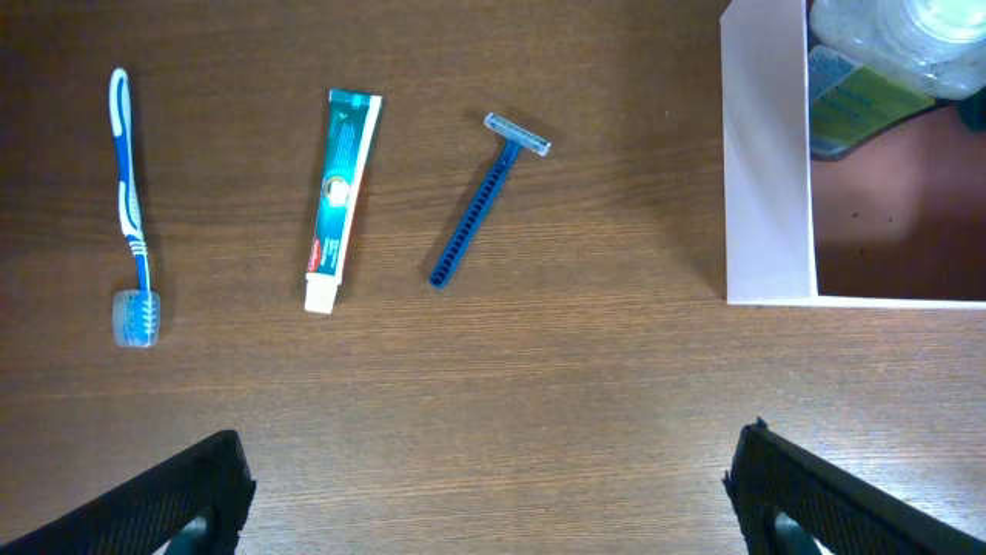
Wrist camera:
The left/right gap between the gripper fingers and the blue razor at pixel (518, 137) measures 16 millimetres to the right.
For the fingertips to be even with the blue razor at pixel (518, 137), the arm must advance 251 millimetres.
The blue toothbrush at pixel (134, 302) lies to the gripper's left.
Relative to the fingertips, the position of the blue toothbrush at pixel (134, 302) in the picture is higher.
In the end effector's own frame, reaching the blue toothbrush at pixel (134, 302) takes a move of 228 millimetres to the left, 81 millimetres down and 206 millimetres forward.
